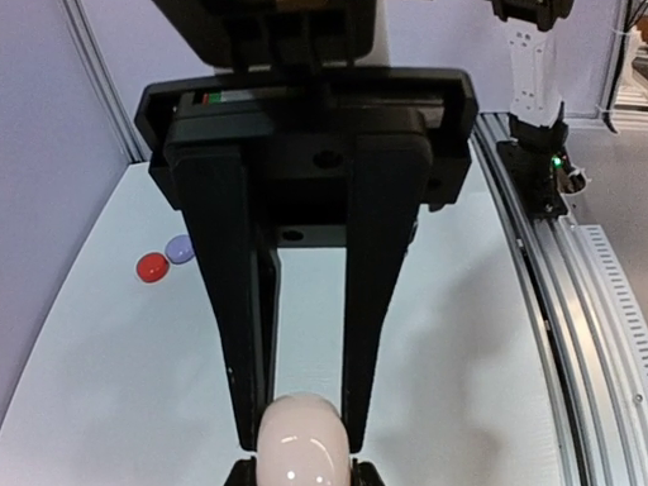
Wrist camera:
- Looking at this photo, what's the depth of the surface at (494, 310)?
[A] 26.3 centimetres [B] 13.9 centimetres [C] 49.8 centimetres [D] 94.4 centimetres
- [C] 49.8 centimetres
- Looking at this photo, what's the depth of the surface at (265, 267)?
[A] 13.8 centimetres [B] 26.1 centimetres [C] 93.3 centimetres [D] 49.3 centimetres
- [A] 13.8 centimetres
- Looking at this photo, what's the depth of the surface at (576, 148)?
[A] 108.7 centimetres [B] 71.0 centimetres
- [B] 71.0 centimetres
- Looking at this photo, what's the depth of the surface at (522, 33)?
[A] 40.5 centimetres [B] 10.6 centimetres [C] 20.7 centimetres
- [A] 40.5 centimetres
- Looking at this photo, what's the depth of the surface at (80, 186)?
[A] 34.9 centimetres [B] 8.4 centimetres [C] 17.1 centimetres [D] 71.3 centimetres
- [D] 71.3 centimetres
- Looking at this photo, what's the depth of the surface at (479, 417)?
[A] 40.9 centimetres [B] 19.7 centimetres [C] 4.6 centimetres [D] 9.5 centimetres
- [A] 40.9 centimetres
